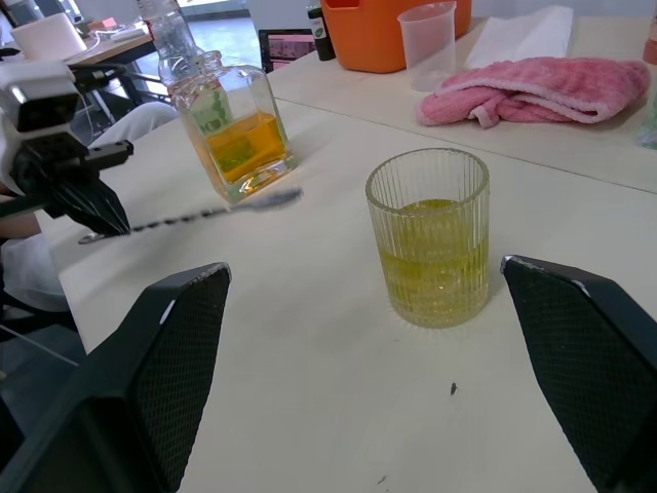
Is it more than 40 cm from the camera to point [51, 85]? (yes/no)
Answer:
No
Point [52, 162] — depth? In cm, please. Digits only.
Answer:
30.5
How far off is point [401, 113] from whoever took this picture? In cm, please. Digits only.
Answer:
51.0
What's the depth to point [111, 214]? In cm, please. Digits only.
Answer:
30.5
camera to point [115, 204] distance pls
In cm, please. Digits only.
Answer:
31.2
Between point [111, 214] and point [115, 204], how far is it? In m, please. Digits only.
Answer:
0.011
